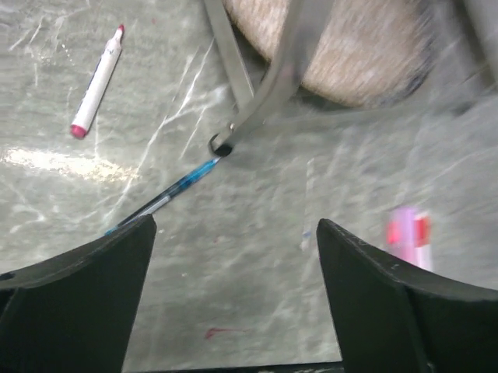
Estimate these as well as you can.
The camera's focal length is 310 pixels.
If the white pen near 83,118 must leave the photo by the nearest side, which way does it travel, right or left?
Left
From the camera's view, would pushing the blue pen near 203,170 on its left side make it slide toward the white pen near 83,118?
No
